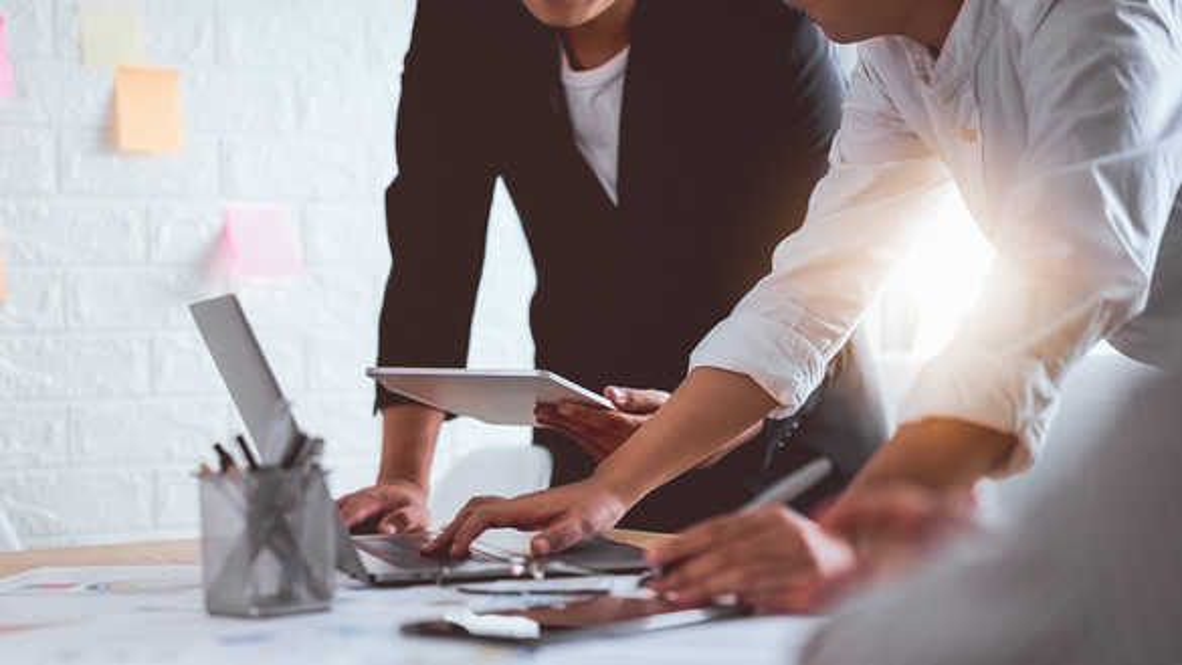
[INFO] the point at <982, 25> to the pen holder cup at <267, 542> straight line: 66 centimeters.
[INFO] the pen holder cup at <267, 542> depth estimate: 140 centimeters.
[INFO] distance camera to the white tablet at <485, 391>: 178 centimeters.
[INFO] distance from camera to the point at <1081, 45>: 145 centimeters.
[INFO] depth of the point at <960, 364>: 137 centimeters.
